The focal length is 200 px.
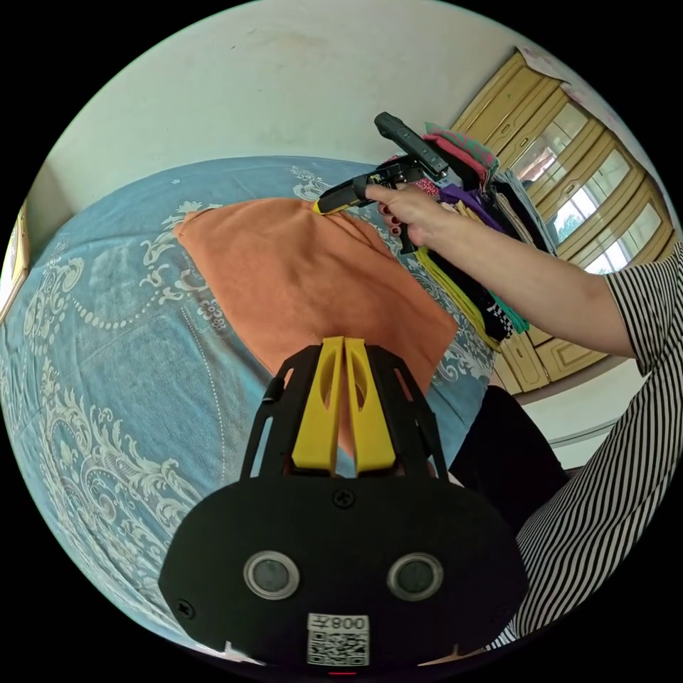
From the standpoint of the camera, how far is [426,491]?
0.047m

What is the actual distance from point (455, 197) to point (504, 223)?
55.7cm

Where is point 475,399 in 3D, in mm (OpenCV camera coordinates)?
(333, 131, 432)

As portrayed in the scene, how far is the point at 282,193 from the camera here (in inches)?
20.07

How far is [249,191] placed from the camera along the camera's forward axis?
18.05 inches

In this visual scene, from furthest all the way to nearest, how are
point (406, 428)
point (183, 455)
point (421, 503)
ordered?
point (183, 455) > point (406, 428) > point (421, 503)

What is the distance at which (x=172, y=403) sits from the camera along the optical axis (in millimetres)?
219

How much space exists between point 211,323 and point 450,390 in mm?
493

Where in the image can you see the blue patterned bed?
(107, 341)

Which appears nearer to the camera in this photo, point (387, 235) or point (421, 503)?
point (421, 503)

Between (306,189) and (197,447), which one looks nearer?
(197,447)

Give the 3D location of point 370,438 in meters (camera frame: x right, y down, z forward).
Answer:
(0.010, 0.034, 0.070)

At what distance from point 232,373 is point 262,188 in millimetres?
602

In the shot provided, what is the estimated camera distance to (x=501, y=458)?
1.106ft

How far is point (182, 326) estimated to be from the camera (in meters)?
0.263

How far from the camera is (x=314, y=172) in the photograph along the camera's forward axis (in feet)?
2.173

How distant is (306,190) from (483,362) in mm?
807

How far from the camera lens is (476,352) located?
1.665 ft
